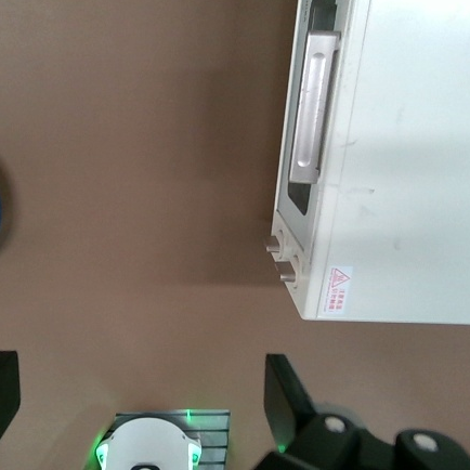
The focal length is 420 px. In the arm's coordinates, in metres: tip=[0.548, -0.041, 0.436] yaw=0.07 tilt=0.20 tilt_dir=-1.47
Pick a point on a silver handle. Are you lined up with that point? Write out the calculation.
Silver handle: pixel (321, 42)
Where the gripper would land: (166, 146)
Offset right in the image ≈ 0.137 m
Offset up in the image ≈ 0.119 m
Image right, in the arm's axes = (cos(yaw), sin(yaw)) = (cos(0.07), sin(0.07)) = (0.998, 0.070)
Image up, in the arm's axes = (-sin(yaw), cos(yaw)) = (-0.070, 0.998)
Move = offset right × image right + offset up × image up = 0.137 × (0.998, 0.070) + 0.119 × (-0.070, 0.998) = (0.128, 0.128) m
New position = tip + move = (0.548, -0.041) + (0.128, 0.128) = (0.676, 0.087) m
Length of the move = √(0.128² + 0.128²) = 0.181 m
Lined up (within 0.02 m)? 0.181 ≥ 0.02, so no
